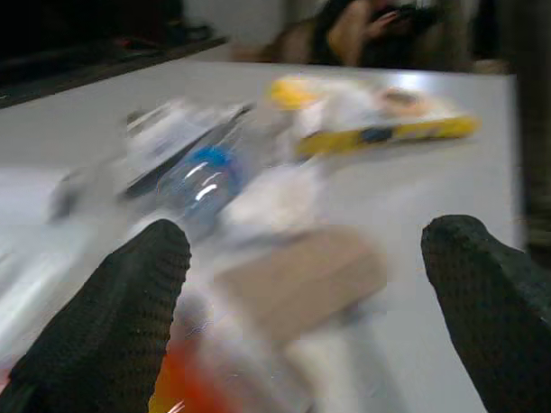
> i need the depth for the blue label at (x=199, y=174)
About 24.4cm
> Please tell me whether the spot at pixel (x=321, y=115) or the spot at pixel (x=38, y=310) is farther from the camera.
The spot at pixel (x=321, y=115)
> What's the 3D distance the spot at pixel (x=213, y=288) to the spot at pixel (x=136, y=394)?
About 12.5cm
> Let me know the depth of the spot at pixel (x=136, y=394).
About 6.7cm
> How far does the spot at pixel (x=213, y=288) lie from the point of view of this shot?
About 19.2cm
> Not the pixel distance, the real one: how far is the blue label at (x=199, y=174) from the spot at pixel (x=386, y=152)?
About 19.3cm
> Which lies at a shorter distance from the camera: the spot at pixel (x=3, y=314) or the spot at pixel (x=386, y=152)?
The spot at pixel (x=3, y=314)
